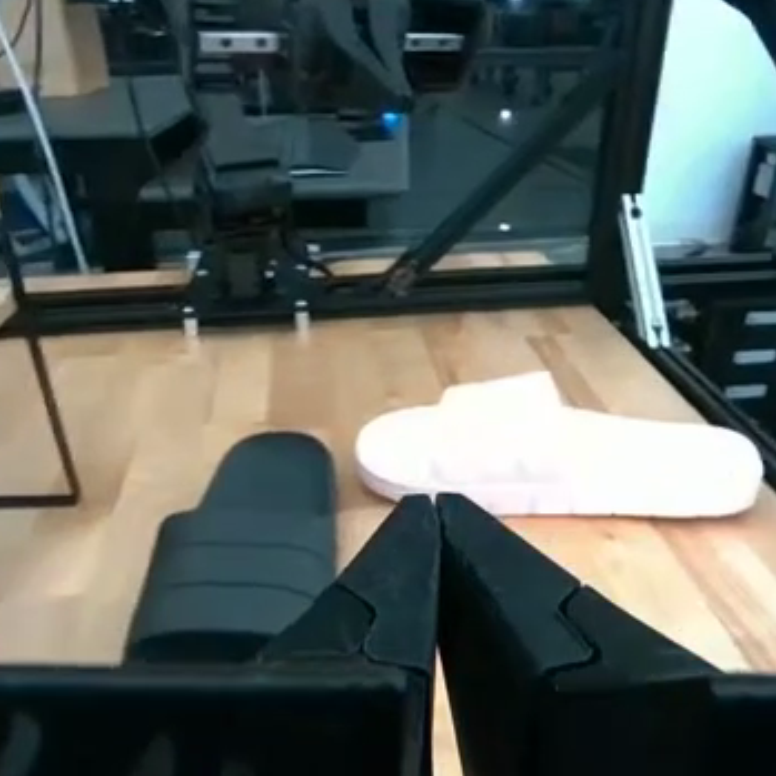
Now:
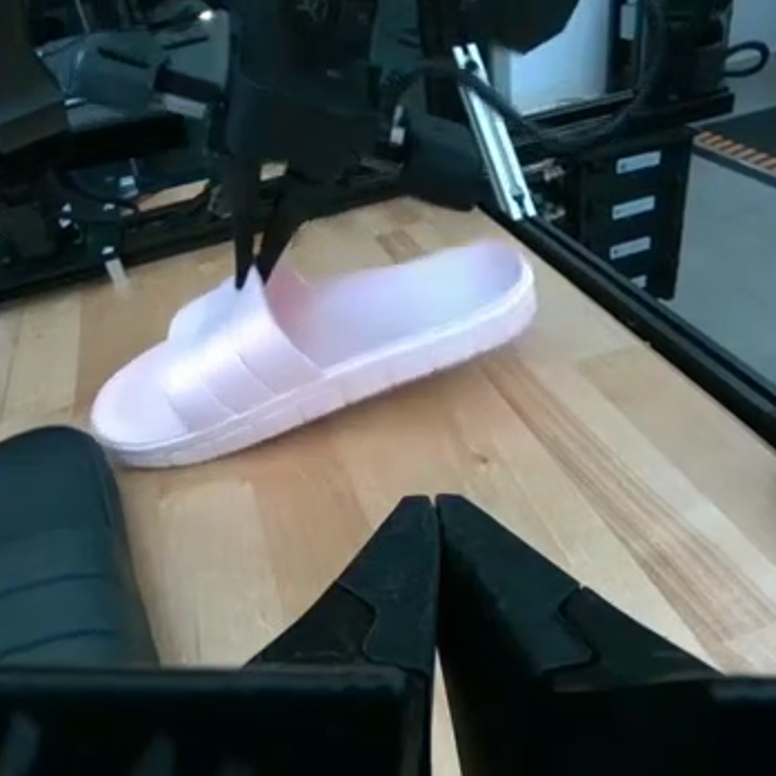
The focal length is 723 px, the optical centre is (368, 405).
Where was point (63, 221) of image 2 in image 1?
[268, 272]
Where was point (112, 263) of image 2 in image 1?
[301, 314]
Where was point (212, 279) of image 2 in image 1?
[382, 344]
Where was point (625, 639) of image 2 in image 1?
on the gripper
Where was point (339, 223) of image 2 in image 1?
[496, 319]
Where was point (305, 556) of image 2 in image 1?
hidden
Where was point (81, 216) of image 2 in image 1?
[281, 271]
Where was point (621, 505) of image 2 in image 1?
[725, 596]
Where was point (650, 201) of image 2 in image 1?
[771, 353]
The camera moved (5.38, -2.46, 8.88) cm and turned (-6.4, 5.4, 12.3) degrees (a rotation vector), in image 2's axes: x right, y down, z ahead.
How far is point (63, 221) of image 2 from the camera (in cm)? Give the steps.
In image 1: (268, 272)
Lens distortion: small
With the camera's turn undone = (268, 272) rotated by (6.4, -5.4, -12.3) degrees = (158, 217)
Disparity in x = 158 - 63 = 95 px
Pixels from centre = 158 - 368 = -210 px
Depth = (focal length · move right - pixels from centre · move ahead) / disparity = (723 · 5.38 - (-210) · 8.88) / 95 = (3889.74 - (-1864.8)) / 95 = 5754.54 / 95 = 60.6 cm
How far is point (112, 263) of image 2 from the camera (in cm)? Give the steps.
In image 1: (301, 314)
Lens distortion: small
With the camera's turn undone = (301, 314) rotated by (6.4, -5.4, -12.3) degrees = (202, 254)
Disparity in x = 202 - 112 = 90 px
Pixels from centre = 202 - 368 = -166 px
Depth = (focal length · move right - pixels from centre · move ahead) / disparity = (723 · 5.38 - (-166) · 8.88) / 90 = (3889.74 - (-1474.08)) / 90 = 5363.82 / 90 = 59.6 cm
